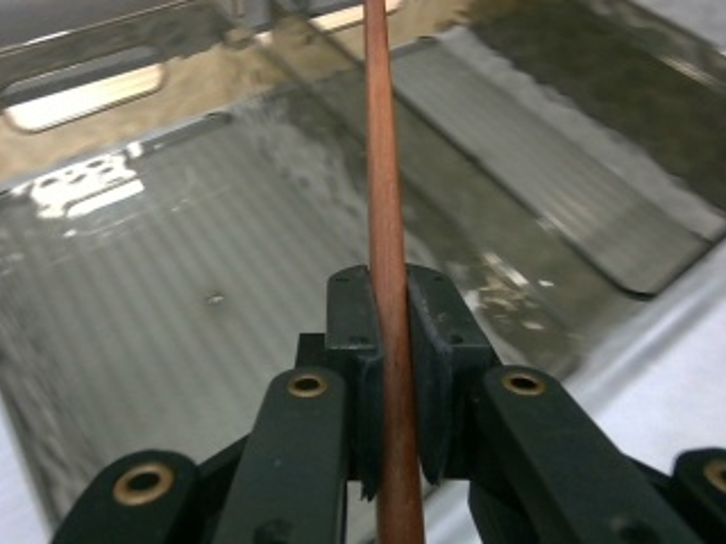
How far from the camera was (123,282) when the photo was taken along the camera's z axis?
0.24m

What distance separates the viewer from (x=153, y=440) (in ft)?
0.65

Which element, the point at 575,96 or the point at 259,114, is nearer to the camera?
the point at 259,114

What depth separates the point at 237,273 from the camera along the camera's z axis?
25.1 centimetres

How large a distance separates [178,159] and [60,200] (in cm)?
6.9

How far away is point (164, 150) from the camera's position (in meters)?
0.30

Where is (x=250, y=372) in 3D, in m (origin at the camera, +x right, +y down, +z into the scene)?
(-0.051, 0.046, 0.220)

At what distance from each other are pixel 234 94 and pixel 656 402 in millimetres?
283

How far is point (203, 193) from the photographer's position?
28.0 centimetres

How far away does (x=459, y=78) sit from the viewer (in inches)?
14.59

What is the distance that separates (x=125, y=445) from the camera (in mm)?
197

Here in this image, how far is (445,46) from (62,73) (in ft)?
0.90

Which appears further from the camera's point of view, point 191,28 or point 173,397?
point 191,28

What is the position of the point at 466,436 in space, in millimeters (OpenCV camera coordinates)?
(16, 25, 75)

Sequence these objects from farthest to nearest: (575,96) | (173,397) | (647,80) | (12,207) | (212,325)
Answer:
1. (575,96)
2. (647,80)
3. (12,207)
4. (212,325)
5. (173,397)

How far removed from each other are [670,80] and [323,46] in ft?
0.63

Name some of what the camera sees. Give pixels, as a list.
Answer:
- chopstick (386, 205)

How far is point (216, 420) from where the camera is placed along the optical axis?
0.678 feet
